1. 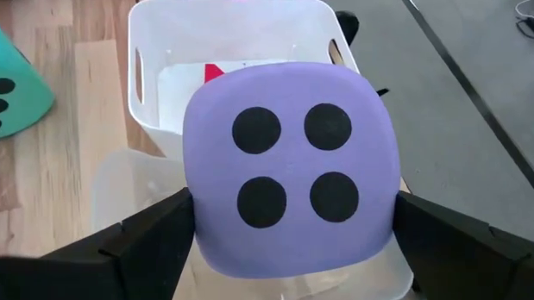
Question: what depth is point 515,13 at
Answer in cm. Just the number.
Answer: 208.7

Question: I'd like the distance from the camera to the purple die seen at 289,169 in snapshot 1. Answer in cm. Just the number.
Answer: 9.8

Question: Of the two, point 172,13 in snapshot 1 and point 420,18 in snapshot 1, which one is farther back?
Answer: point 420,18 in snapshot 1

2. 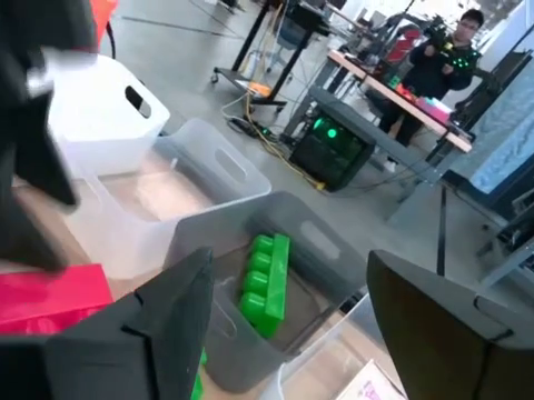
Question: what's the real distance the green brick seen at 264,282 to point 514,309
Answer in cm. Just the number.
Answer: 337.8

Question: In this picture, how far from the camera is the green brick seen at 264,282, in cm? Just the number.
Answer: 36.3

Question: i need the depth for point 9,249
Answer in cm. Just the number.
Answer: 16.6

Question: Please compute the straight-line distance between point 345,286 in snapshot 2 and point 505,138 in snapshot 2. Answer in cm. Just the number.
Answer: 551.9

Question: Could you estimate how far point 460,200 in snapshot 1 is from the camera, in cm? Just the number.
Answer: 132.5

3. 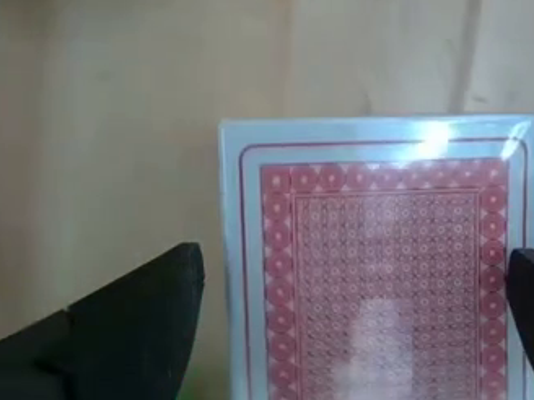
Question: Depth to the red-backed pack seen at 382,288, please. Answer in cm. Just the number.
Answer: 10.4

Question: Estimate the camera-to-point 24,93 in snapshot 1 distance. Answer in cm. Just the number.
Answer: 24.3

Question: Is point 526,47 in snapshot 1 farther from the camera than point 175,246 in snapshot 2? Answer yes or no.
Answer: Yes.

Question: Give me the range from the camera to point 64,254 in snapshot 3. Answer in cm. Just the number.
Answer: 12.5

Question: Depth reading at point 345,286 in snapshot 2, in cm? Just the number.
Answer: 41.9

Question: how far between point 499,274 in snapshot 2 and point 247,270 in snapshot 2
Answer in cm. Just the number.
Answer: 335.9

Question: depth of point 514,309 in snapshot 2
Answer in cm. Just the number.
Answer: 295.7

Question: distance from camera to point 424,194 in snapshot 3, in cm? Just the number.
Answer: 10.3

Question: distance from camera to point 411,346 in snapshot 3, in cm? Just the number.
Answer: 10.6

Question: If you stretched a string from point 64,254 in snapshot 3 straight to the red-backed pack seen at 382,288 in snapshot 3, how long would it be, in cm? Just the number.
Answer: 7.2

